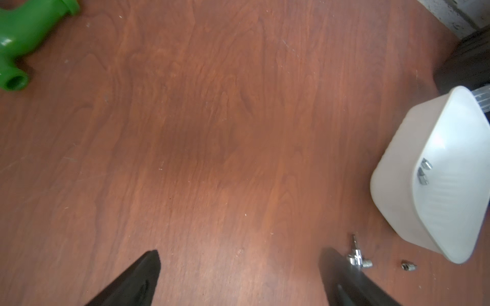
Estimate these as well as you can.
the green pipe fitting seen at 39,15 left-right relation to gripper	left
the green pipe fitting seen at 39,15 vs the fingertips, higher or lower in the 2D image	higher
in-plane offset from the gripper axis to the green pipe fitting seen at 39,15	left: 0.171 m, up: 0.122 m
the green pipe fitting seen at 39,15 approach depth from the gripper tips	0.118 m
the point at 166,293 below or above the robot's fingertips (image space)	below
